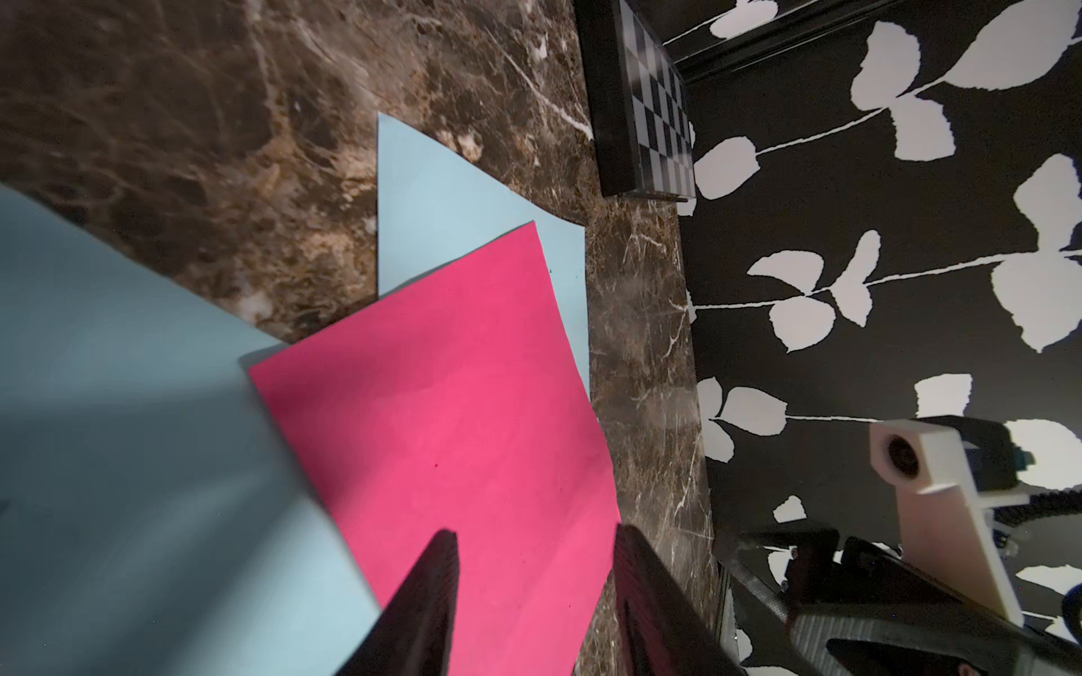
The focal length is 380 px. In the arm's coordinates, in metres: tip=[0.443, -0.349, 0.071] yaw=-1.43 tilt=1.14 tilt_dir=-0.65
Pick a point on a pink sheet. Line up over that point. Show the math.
Pink sheet: at (430, 404)
Where the gripper would land: (402, 516)
Gap right in the image ≈ 0.008 m
Gap up in the image ≈ 0.034 m
Image right, in the arm's axes = (cos(yaw), sin(yaw)) = (cos(-1.43), sin(-1.43)) = (0.140, -0.990)
Image up, in the arm's axes = (-sin(yaw), cos(yaw)) = (0.990, 0.140)
Move = gap right × image right + gap up × image up = 0.008 × (0.140, -0.990) + 0.034 × (0.990, 0.140) = (0.035, -0.003) m
Goal = tip + move = (0.443, -0.349) + (0.035, -0.003) = (0.478, -0.352) m
Distance to move = √(0.035² + (-0.003)²) = 0.035 m
Already lined up (within 0.02 m)? 0.035 ≥ 0.02, so no
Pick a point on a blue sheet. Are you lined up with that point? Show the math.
Blue sheet: at (178, 561)
Where the gripper would land: (402, 516)
Gap right in the image ≈ -0.055 m
Gap up in the image ≈ 0.002 m
Image right, in the arm's axes = (cos(yaw), sin(yaw)) = (cos(-1.43), sin(-1.43)) = (0.140, -0.990)
Image up, in the arm's axes = (-sin(yaw), cos(yaw)) = (0.990, 0.140)
Move = gap right × image right + gap up × image up = -0.055 × (0.140, -0.990) + 0.002 × (0.990, 0.140) = (-0.006, 0.055) m
Goal = tip + move = (0.443, -0.349) + (-0.006, 0.055) = (0.437, -0.294) m
Distance to move = √((-0.006)² + 0.055²) = 0.055 m
Lined up (within 0.02 m)? 0.055 ≥ 0.02, so no
